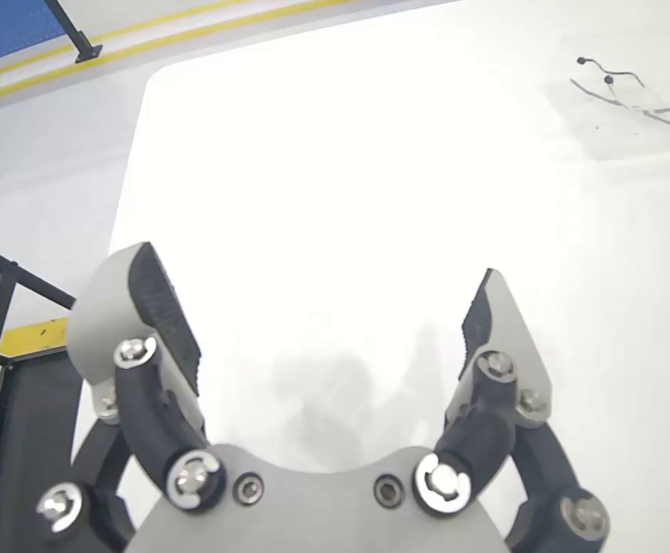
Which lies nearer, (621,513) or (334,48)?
(621,513)

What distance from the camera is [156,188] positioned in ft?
0.829

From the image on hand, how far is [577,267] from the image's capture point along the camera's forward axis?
198 millimetres

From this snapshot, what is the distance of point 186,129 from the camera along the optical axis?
0.284 m

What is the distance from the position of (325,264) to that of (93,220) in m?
1.139

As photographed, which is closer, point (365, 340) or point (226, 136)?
point (365, 340)

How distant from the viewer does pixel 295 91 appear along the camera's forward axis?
29.7cm

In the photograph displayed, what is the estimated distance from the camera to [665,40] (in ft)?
0.966

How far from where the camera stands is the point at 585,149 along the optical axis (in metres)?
0.239

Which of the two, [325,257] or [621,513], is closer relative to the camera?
[621,513]

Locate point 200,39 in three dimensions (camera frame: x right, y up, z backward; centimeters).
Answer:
(-65.8, 115.8, -150.6)

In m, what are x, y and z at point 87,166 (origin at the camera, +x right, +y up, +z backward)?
(-0.914, 0.404, -1.142)

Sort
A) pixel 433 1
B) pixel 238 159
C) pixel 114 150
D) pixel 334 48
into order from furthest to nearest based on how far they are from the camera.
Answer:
pixel 433 1
pixel 114 150
pixel 334 48
pixel 238 159

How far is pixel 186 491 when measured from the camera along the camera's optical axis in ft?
0.185

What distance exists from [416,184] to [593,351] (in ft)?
0.460

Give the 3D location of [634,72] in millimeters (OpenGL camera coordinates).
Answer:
(262, 177, -275)

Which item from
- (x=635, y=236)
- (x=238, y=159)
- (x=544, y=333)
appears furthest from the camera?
(x=238, y=159)

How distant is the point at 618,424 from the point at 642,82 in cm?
28.8

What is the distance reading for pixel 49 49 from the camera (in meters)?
1.499

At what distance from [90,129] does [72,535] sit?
164.3cm

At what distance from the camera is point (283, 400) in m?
0.173

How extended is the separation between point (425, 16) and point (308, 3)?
1.668 meters

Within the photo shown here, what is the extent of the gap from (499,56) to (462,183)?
0.165 m
